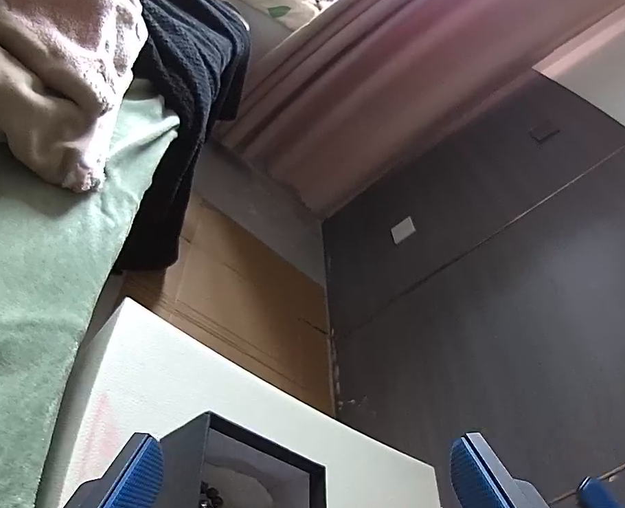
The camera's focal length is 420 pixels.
What's farther from the viewpoint: the surface at (444, 106) or the surface at (301, 225)?
=> The surface at (301, 225)
At what distance from the camera does the surface at (47, 227) appear? Round it. Don't use digits.
=> Twenty-eight centimetres
Which is nearest the camera out of the surface at (572, 128) and the surface at (200, 471)?
=> The surface at (200, 471)
Estimate the distance that separates the surface at (174, 283) and the surface at (41, 64). Round it. Don't use digits.
=> Seventy-nine centimetres
How far into the scene is the surface at (174, 283), counting from the camera? Round it. Don't use digits.
=> One hundred one centimetres
Find the depth of the surface at (41, 64). Round it. Don't use digits.
=> Twenty-seven centimetres
How far does the surface at (301, 225) sit from the surface at (444, 106)? Round it. Don't use digits.
=> Seventy-six centimetres
